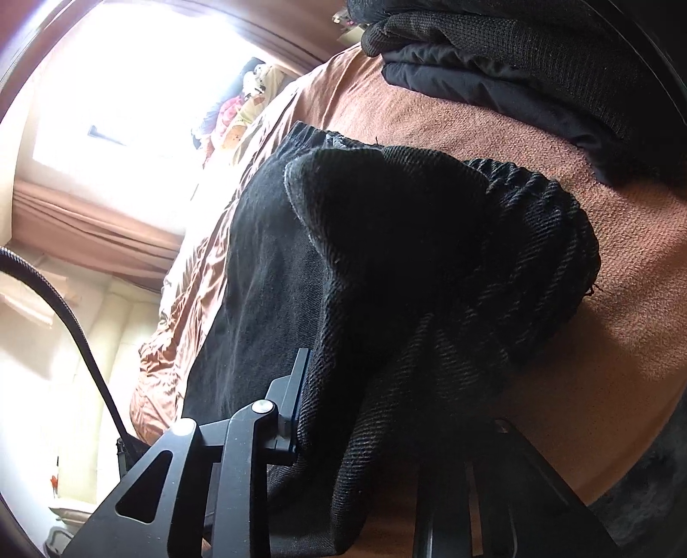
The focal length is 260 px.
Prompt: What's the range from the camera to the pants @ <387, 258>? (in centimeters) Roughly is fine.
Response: 8 centimetres

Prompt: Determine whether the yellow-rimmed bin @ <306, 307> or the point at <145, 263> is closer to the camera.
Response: yellow-rimmed bin not visible

